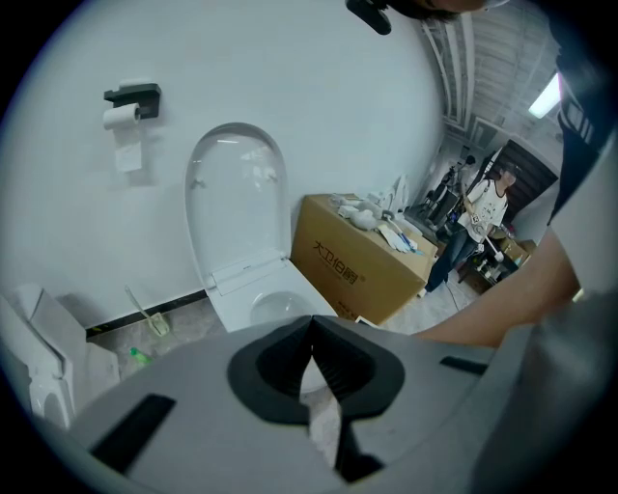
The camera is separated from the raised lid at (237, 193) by 17.2 in.
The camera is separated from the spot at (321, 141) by 27.9 in.
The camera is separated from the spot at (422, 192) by 122.7 in.
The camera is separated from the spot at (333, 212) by 30.3 in.
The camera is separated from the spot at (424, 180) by 107.9 in.
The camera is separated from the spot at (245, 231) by 20.4 in.
